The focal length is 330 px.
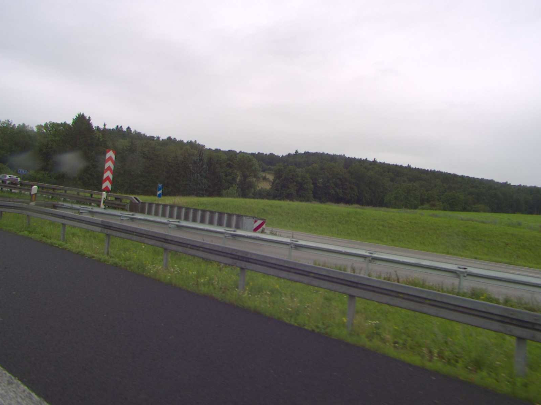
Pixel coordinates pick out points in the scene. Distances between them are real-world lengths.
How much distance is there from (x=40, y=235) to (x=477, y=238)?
1157 inches

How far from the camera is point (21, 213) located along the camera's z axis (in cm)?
1005

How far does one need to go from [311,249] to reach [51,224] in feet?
28.4

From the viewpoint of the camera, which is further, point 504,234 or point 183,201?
point 183,201

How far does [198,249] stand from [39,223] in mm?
6660

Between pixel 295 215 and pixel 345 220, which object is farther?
pixel 295 215

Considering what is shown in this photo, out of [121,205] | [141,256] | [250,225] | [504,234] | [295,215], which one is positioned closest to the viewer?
[141,256]

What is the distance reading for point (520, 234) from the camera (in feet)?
90.4

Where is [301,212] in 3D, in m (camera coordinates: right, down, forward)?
(3.22, 1.04, 34.44)

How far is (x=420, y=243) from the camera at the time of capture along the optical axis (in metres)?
26.8

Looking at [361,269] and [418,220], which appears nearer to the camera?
[361,269]

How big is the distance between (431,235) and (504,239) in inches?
205

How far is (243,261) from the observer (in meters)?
5.76

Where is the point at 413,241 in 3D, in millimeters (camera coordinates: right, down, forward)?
(11738, 3092, 27281)

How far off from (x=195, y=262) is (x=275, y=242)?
2.24 metres

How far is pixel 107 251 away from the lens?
308 inches

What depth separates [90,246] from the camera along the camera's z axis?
8461 millimetres

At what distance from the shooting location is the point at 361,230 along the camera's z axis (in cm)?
2978

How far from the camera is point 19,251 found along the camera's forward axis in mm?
6908

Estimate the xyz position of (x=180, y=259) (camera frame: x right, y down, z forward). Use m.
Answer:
(-2.39, 1.47, 8.81)

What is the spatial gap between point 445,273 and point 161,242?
640 centimetres

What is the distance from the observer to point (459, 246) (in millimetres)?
26095

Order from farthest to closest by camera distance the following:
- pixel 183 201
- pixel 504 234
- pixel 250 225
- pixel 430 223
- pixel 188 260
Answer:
pixel 183 201, pixel 430 223, pixel 504 234, pixel 250 225, pixel 188 260
